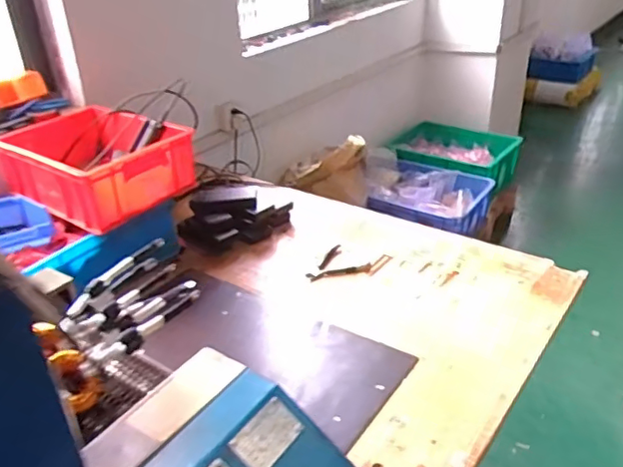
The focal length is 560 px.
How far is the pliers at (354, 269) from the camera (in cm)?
126.7
